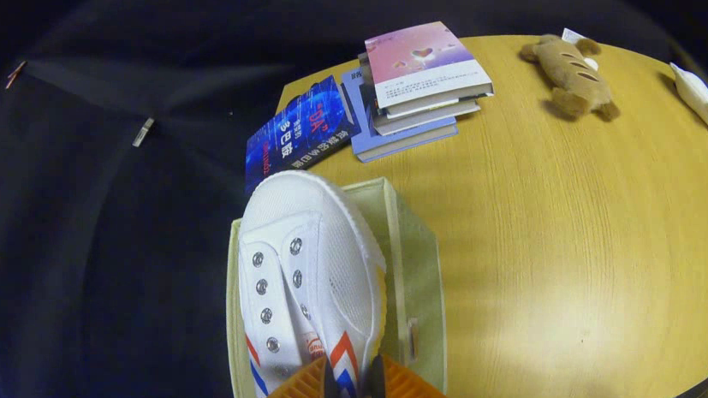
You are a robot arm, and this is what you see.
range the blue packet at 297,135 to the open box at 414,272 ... 38.4 centimetres.
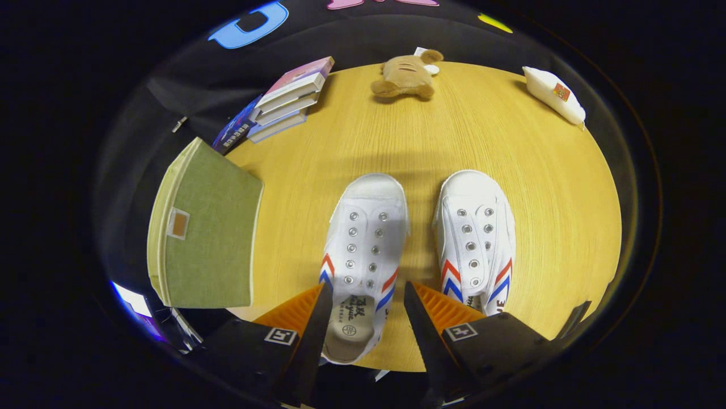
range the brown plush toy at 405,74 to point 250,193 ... 39.4 centimetres.
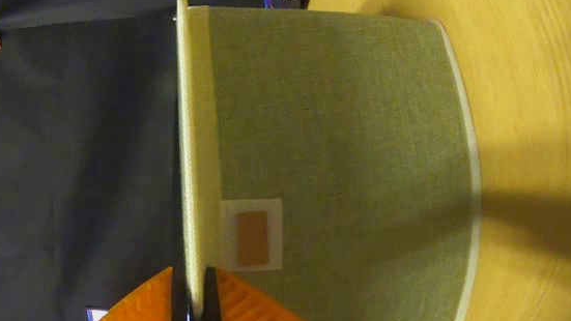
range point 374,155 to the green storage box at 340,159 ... 2.1 centimetres.
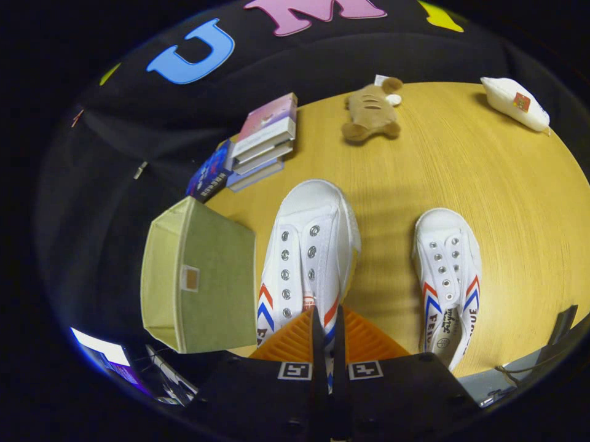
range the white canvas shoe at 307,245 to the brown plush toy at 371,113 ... 35.6 centimetres.
